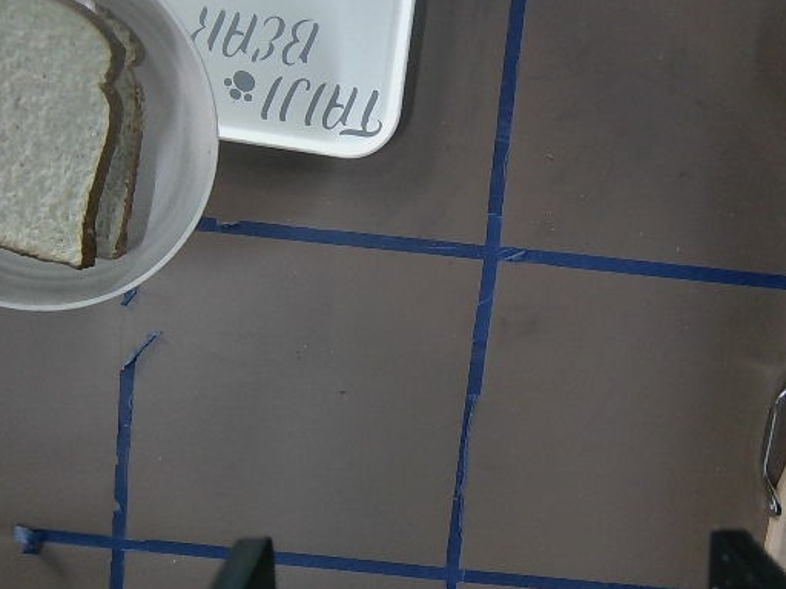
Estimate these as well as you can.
What's the approach distance from the fingertips to the bread at (34,62)? about 0.19 m
Quick one: lateral offset from the jaws to the dark brown crust at (88,246)? left: 0.18 m
The gripper needs to line up with the bread at (34,62); what side-to-side move does that take? left: 0.20 m
Along the gripper's pointing direction, would the dark brown crust at (88,246) lie beyond a 0.37 m advance? Reply YES or NO. NO
